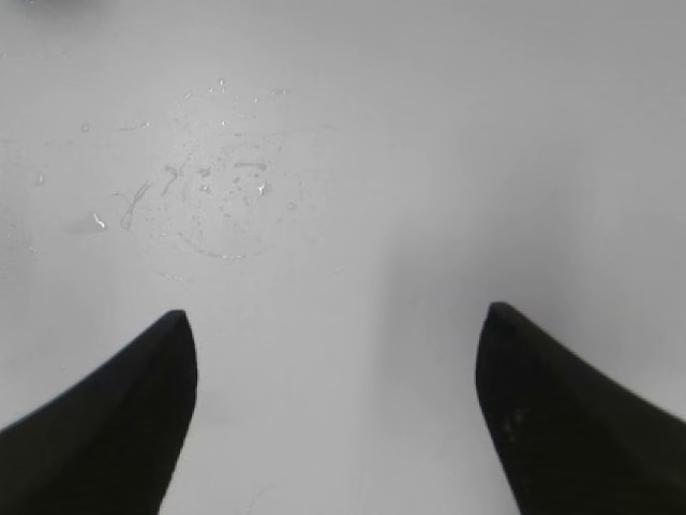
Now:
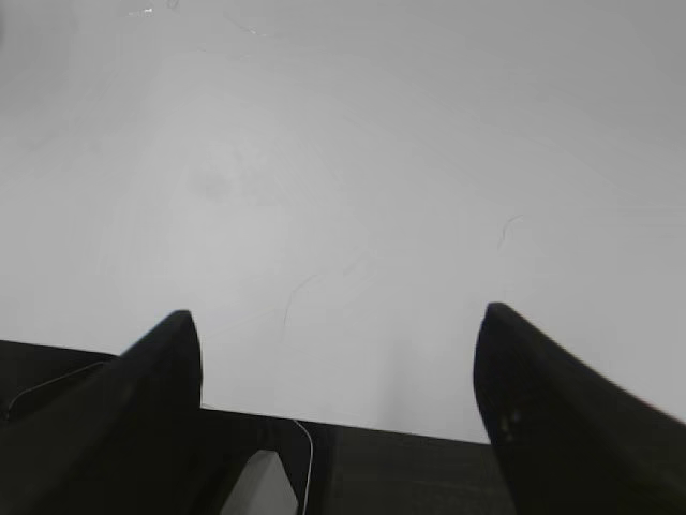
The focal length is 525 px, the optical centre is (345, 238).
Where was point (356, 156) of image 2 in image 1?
[308, 386]
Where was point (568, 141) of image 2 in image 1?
hidden
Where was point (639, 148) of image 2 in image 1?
hidden
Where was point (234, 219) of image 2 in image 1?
[198, 445]
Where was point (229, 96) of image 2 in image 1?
hidden
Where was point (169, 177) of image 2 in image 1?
hidden
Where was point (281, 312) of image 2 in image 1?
out of view
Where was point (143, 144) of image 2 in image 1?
hidden
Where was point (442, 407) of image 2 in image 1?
out of view
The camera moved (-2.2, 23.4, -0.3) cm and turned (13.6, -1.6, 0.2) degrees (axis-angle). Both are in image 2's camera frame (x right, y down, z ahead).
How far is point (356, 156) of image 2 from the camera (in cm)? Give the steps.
In image 1: (308, 386)
Lens distortion: small
With the camera's turn undone = (308, 386) rotated by (-13.6, 1.6, -0.2) degrees = (321, 533)
Disparity in y = 533 − 156 = 377 px
Pixels from centre = 533 − 238 = 295 px
Depth = (focal length × move down − pixels from centre × move ahead) ÷ disparity = (525 × 23.4 − 295 × (-0.3)) ÷ 377 = (12285 − (-88.5)) ÷ 377 = 12373.5 ÷ 377 = 32.8 cm
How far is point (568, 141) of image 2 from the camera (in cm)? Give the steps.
In image 1: hidden, so can't triangulate
Depth ≈ 32.8 cm
